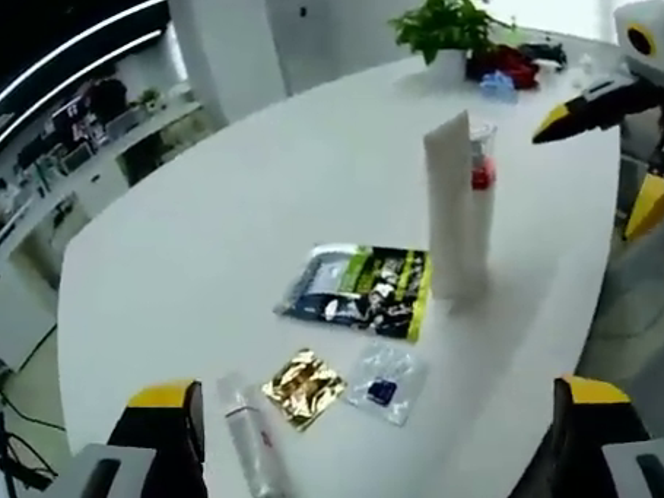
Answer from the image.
1. Need depth of the spot at (381, 403) from the camera.
In camera coordinates, the spot at (381, 403) has a depth of 0.236 meters.
2. Estimate the distance from the camera to the spot at (321, 216).
The depth of the spot at (321, 216) is 0.457 meters.
3. How far from the camera would you say the spot at (321, 6) is?
The distance from the camera to the spot at (321, 6) is 2.291 meters.
